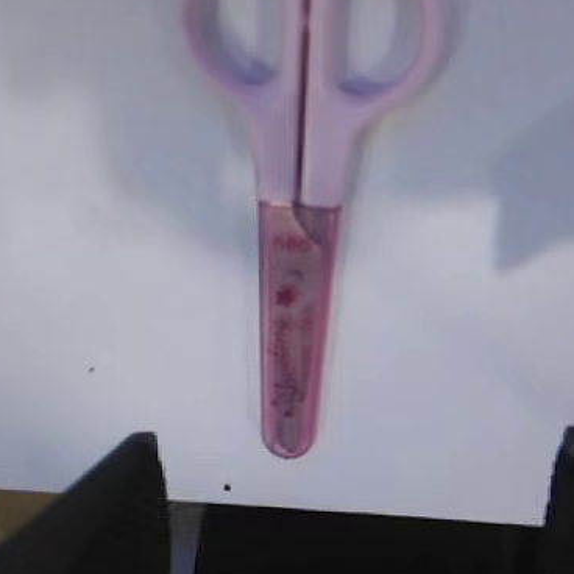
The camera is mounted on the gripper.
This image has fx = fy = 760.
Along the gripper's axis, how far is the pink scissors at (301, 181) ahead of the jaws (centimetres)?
Around 6.1 cm
